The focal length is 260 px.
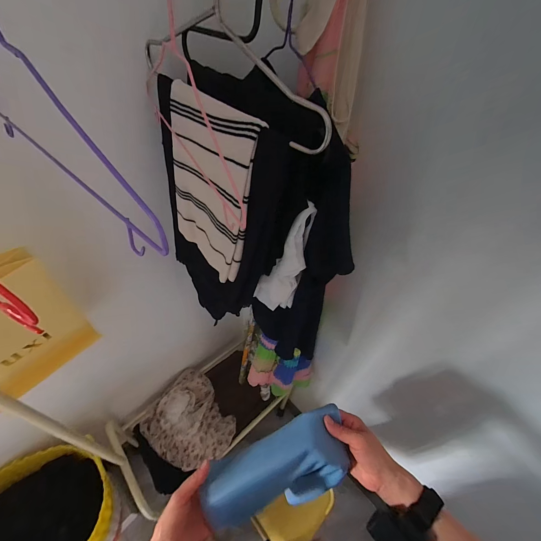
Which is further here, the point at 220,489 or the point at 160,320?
the point at 160,320

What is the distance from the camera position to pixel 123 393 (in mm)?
982

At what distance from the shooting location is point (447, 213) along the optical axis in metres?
0.401

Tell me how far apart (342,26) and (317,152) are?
0.219m

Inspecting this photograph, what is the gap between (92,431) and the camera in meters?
0.898

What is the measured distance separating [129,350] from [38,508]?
1.512 ft

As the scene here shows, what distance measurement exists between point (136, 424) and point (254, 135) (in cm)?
118.9

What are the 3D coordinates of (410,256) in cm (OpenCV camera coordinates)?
(28.4, -2.8, 52.9)

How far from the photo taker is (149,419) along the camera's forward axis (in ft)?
3.403

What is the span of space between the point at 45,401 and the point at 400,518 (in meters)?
0.962

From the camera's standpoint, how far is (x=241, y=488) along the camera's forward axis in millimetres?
386

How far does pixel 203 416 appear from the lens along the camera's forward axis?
106.5 centimetres

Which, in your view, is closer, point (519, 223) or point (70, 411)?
point (519, 223)

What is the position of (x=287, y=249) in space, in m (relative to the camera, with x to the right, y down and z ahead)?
(0.030, -0.036, 0.450)

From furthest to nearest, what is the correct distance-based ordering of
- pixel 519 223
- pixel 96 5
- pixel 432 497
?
1. pixel 96 5
2. pixel 432 497
3. pixel 519 223

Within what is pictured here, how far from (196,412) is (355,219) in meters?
0.976

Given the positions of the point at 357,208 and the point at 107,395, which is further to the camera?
the point at 107,395

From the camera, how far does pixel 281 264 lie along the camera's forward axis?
0.472m

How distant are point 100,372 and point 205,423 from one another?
437 mm

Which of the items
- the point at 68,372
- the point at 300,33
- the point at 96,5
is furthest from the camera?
the point at 68,372

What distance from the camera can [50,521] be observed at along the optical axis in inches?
28.36

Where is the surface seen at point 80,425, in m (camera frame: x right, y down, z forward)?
(-0.636, 0.518, 0.869)

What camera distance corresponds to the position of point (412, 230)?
1.631ft
